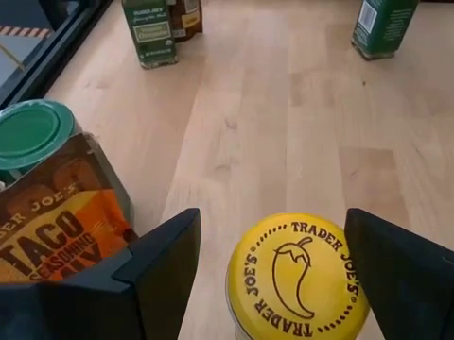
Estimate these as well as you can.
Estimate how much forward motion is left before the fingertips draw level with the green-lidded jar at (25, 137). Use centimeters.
4.1 centimeters
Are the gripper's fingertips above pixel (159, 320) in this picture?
yes
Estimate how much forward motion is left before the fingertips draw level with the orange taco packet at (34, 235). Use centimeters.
2.1 centimeters
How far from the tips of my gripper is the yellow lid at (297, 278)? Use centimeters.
1.9 centimeters
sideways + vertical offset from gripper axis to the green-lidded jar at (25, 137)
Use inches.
left 4.4 inches, up 0.9 inches
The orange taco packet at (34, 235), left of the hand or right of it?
left
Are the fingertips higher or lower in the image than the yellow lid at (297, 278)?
higher
